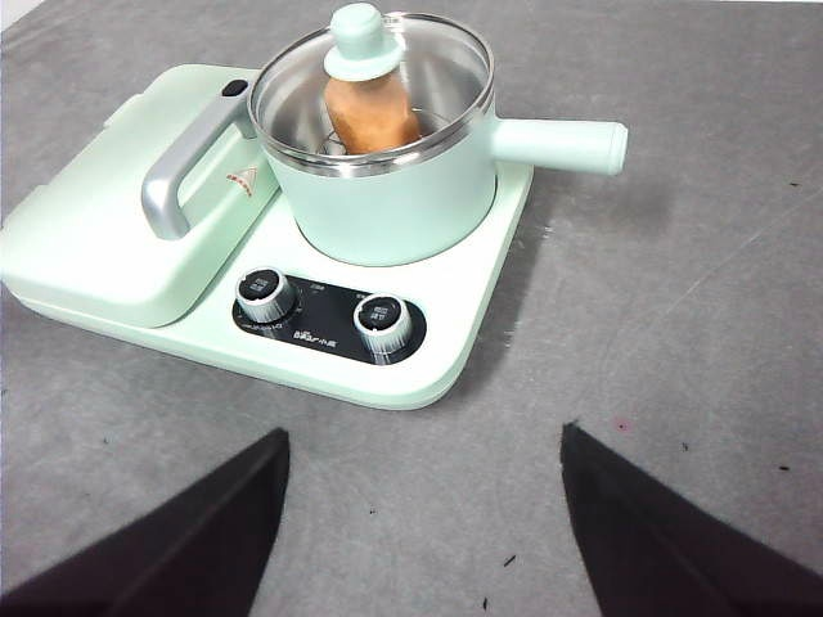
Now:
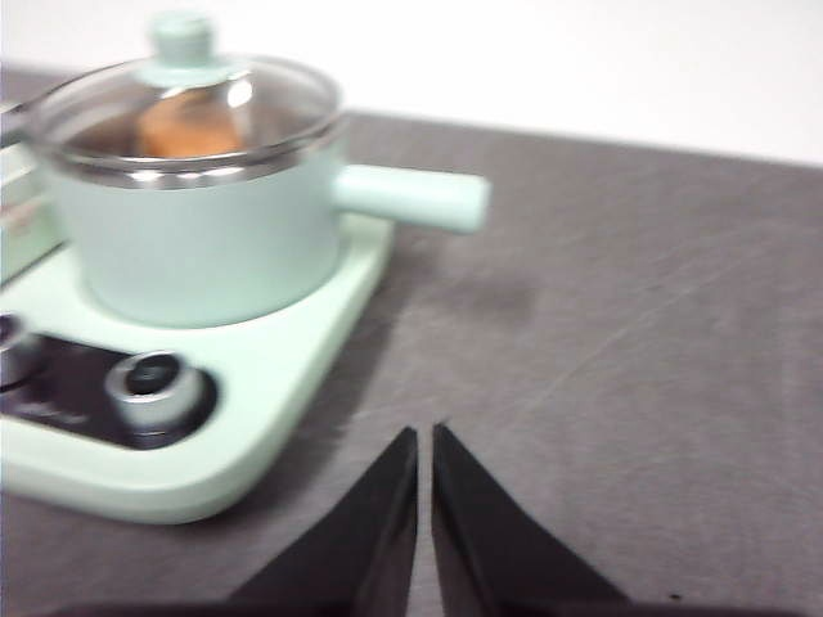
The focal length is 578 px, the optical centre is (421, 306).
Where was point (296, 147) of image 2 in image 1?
[464, 122]
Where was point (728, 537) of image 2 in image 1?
out of view
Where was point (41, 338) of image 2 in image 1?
[288, 280]
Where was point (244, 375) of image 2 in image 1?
[438, 306]
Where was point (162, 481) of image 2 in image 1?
[399, 388]
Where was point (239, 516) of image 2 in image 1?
[442, 403]
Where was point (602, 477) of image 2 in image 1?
[729, 372]
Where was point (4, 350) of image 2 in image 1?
[274, 296]
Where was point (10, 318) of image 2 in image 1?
[269, 271]
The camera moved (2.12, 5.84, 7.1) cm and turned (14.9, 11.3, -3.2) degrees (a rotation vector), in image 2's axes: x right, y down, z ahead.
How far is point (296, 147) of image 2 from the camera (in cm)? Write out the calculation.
In image 1: (464, 122)
Lens distortion: small
Without the rotation = (464, 122) rotated by (-14.9, -11.3, 3.2) degrees = (355, 278)
Parallax in y = 278 - 147 = 131 px
Pixels from centre = 278 - 306 = -28 px
Depth = (focal length * move down - pixels from centre * move ahead) / parallax = (578 * 5.84 - (-28) * 7.1) / 131 = (3375.52 - (-198.8)) / 131 = 3574.32 / 131 = 27.3 cm
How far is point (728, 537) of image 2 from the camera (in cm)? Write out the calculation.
In image 1: out of view, so can't triangulate
Depth: about 27.8 cm
